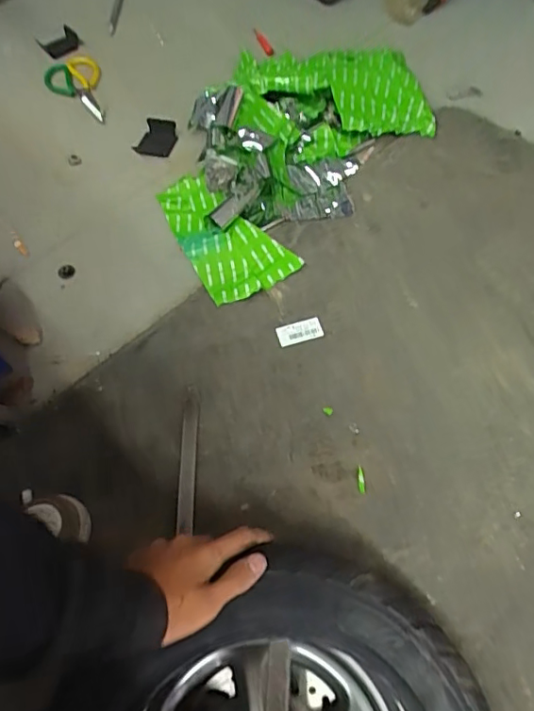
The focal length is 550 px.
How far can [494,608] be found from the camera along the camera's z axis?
1.879 ft

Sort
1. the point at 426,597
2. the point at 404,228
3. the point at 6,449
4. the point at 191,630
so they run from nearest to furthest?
1. the point at 191,630
2. the point at 426,597
3. the point at 6,449
4. the point at 404,228

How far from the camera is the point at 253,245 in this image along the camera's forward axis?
81.1 cm

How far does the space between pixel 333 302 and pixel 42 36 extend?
115.7 cm

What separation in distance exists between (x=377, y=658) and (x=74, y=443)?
0.45 meters

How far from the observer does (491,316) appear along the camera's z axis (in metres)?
0.76

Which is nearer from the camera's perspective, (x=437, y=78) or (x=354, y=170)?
(x=354, y=170)

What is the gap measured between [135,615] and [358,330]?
471 mm

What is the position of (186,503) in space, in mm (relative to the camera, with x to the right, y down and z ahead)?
(-96, 176, 657)

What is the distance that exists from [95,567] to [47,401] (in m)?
0.39

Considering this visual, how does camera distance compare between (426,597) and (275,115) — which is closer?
(426,597)

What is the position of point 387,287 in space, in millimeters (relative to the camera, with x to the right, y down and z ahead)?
(172, -98, 786)

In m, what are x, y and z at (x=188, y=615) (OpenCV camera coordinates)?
(-0.063, 0.206, 0.437)

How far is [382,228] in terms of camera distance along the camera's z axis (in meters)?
0.85

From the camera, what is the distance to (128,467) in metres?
0.69

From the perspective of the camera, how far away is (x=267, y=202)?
33.37 inches

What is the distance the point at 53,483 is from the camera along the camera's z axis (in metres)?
0.69

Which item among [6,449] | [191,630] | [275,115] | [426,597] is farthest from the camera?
[275,115]

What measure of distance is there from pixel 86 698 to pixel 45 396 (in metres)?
0.40

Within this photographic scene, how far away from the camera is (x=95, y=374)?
0.74m

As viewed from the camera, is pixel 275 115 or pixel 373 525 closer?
pixel 373 525

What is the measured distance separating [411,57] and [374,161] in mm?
435

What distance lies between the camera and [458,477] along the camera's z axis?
640 mm
